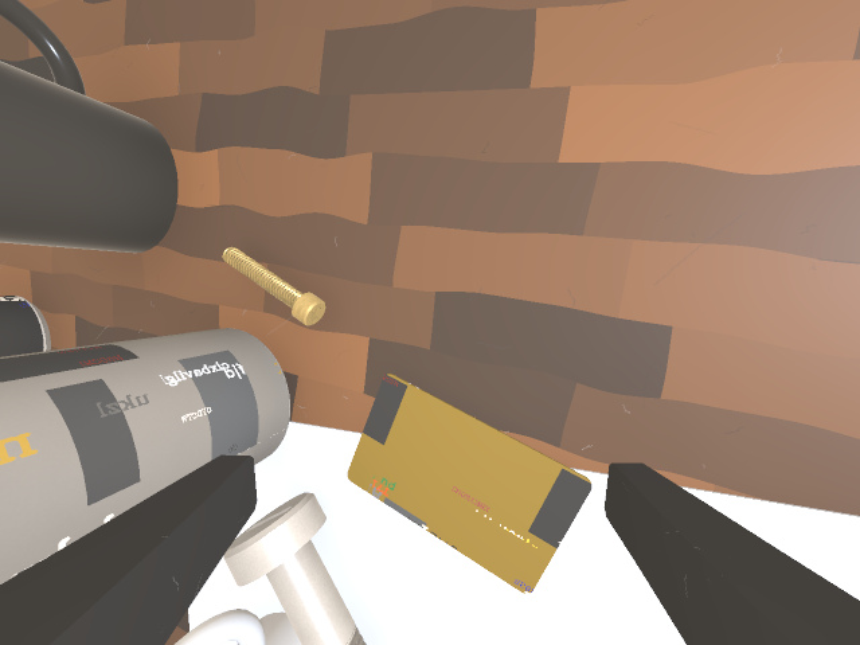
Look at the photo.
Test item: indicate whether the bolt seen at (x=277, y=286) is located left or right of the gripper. Left.
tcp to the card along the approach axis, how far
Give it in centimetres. 3.8 centimetres.
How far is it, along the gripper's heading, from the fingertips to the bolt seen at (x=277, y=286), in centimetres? 6.2 centimetres.
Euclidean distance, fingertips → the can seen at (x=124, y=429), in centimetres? 8.6 centimetres.
